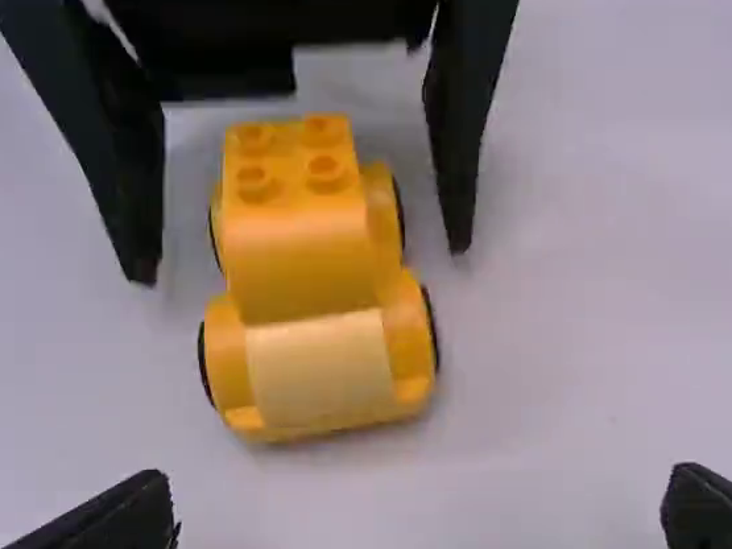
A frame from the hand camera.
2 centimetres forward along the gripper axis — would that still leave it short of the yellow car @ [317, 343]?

yes

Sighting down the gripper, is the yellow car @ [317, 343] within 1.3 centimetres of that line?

no

